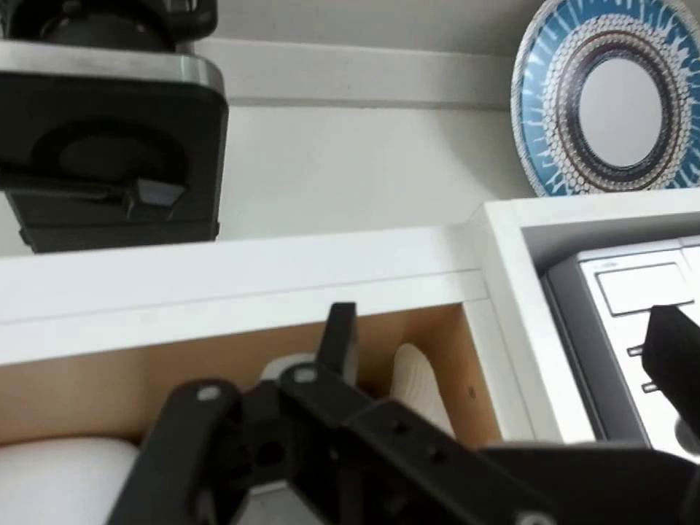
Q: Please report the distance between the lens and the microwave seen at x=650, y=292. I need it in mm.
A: approximately 318 millimetres
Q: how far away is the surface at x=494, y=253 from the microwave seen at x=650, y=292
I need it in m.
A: approximately 0.11 metres
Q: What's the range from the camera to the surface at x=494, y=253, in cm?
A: approximately 30 centimetres
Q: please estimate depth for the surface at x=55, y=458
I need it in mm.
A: approximately 364 millimetres
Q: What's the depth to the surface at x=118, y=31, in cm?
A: approximately 45 centimetres
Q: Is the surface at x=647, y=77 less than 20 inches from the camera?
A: nope
